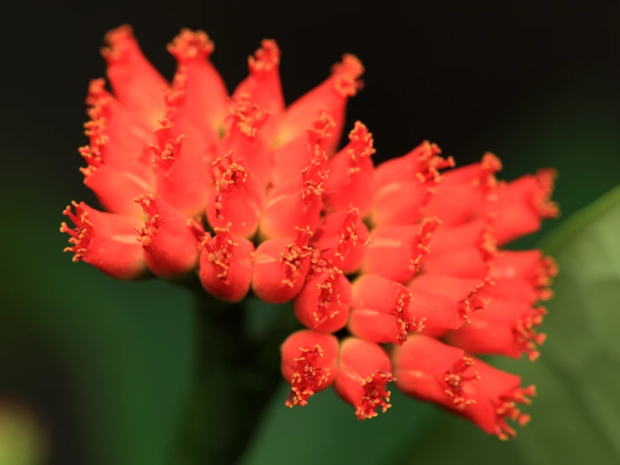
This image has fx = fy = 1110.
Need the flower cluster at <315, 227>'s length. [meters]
0.036m

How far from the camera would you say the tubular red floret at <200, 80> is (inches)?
3.4in

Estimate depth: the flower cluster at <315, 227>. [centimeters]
7.7cm

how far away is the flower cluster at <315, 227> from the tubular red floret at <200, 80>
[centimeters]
1.7cm

